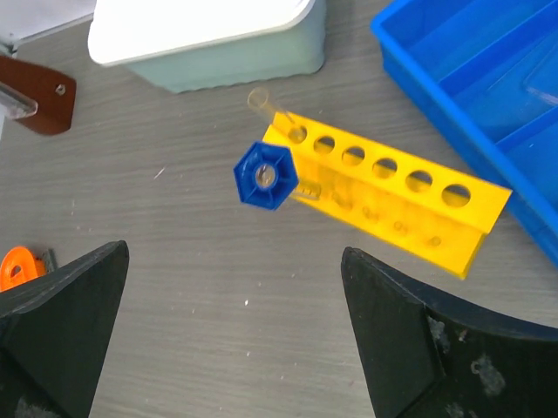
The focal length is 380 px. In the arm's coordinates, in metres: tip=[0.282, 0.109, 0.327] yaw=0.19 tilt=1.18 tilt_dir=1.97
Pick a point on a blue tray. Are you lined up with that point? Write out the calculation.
Blue tray: at (494, 63)
Going straight down, the gripper lands at: (363, 286)
Error right in the image ~ 0.152 m
Error up in the image ~ 0.224 m
Image right, in the arm's axes = (cos(yaw), sin(yaw)) = (cos(0.19), sin(0.19)) = (0.982, 0.189)
Image up, in the arm's axes = (-sin(yaw), cos(yaw)) = (-0.189, 0.982)
Move = error right * image right + error up * image up = 0.152 * (0.982, 0.189) + 0.224 * (-0.189, 0.982) = (0.107, 0.249) m
New position = tip + move = (0.282, 0.109) + (0.107, 0.249) = (0.389, 0.358) m
Distance to move = sqrt(0.107**2 + 0.249**2) = 0.271 m
Lined up (within 0.02 m)? 0.271 >= 0.02, so no
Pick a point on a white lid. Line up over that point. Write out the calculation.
White lid: at (143, 30)
Going straight down, the gripper lands at: (363, 286)
Error right in the image ~ -0.202 m
Error up in the image ~ 0.292 m
Image right, in the arm's axes = (cos(yaw), sin(yaw)) = (cos(0.19), sin(0.19)) = (0.982, 0.189)
Image up, in the arm's axes = (-sin(yaw), cos(yaw)) = (-0.189, 0.982)
Move = error right * image right + error up * image up = -0.202 * (0.982, 0.189) + 0.292 * (-0.189, 0.982) = (-0.254, 0.249) m
New position = tip + move = (0.282, 0.109) + (-0.254, 0.249) = (0.028, 0.358) m
Distance to move = sqrt((-0.254)**2 + 0.249**2) = 0.356 m
Lined up to begin with (within 0.02 m)? 0.356 >= 0.02, so no
